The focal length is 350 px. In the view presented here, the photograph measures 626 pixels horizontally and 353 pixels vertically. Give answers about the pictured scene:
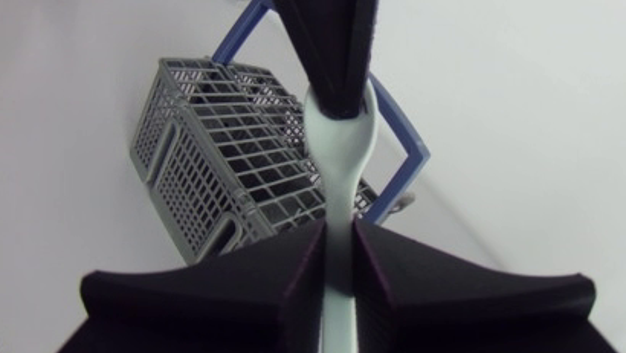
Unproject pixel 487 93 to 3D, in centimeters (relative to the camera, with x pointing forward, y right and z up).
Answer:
(65.4, 37.0, 16.9)

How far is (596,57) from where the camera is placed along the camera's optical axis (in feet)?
1.63

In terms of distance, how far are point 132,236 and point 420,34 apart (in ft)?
2.31

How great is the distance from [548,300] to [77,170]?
14.16 inches

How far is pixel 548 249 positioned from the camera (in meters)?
0.63

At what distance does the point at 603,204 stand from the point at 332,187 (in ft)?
2.43

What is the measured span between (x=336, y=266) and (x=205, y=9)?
793 millimetres

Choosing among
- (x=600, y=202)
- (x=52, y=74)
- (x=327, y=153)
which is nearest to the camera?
(x=327, y=153)

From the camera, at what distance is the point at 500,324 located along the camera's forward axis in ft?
0.13

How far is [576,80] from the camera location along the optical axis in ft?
1.75

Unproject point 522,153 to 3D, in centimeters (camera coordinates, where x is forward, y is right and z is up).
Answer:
(63.4, 43.9, 3.8)

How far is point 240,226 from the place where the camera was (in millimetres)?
242

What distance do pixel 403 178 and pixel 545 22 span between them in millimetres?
605

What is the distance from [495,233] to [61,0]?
3.187ft

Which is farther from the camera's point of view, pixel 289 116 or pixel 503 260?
pixel 503 260

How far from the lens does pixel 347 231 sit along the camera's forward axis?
0.337 feet

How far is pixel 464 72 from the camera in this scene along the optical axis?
2.213 ft

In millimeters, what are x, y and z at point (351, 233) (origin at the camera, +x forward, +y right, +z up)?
(102, 11, -17)

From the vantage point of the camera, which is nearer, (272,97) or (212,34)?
(272,97)

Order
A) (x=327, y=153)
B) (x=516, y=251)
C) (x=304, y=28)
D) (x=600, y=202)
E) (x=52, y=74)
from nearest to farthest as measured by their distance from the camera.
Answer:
(x=304, y=28) < (x=327, y=153) < (x=52, y=74) < (x=600, y=202) < (x=516, y=251)

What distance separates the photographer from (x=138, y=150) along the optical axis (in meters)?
0.33

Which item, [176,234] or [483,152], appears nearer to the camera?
[176,234]

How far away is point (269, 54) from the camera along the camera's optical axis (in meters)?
0.76
